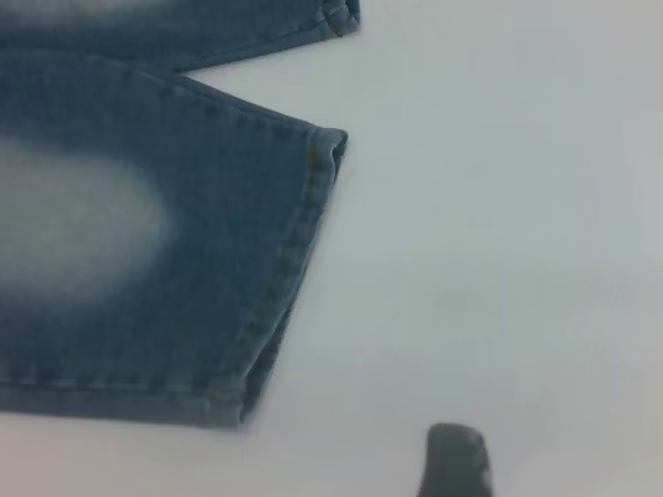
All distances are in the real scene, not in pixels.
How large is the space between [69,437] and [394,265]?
181mm

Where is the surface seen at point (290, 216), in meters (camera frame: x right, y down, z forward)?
(-0.023, -0.017, 0.492)

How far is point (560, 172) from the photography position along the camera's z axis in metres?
0.50

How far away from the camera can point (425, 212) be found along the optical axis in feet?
1.60

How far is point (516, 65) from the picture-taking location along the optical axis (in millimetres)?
545

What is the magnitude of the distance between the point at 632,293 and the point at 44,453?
299 mm

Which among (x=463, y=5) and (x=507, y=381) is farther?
(x=463, y=5)

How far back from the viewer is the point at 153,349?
1.491 ft

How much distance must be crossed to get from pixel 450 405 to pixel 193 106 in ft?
0.78

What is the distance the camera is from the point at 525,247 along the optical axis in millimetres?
473

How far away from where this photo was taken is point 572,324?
44.8 cm

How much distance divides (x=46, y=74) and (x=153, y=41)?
0.227 feet

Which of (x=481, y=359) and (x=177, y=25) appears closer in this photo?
(x=481, y=359)

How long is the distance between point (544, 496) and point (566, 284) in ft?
0.37

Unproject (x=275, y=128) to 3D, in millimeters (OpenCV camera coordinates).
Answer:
(-33, -70, 525)

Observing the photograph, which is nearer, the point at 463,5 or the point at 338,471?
the point at 338,471

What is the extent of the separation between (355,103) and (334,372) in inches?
6.97

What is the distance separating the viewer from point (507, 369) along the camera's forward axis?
17.18 inches

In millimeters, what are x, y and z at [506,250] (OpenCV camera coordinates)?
(93, 1, 473)

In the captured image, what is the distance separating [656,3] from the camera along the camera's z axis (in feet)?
1.86

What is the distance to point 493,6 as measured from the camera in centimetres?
57.4
